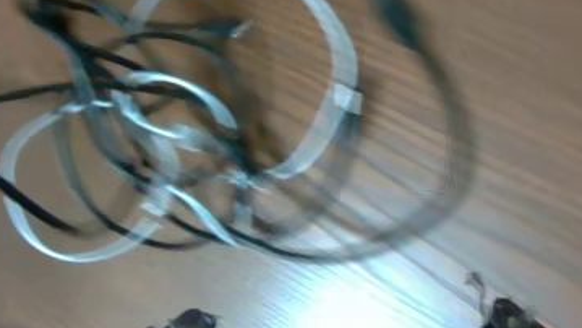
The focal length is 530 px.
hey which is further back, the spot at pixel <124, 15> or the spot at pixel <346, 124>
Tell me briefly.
The spot at pixel <124, 15>, by depth.
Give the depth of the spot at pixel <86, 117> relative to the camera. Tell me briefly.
Looks like 39.9 centimetres.
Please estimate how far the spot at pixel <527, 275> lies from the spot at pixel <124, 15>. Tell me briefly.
Somewhere around 30.8 centimetres.
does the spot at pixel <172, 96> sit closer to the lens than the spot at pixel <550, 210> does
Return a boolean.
false
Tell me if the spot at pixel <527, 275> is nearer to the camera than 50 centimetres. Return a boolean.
true
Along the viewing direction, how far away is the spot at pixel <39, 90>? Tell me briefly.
The camera is 42.5 centimetres from the spot at pixel <39, 90>.
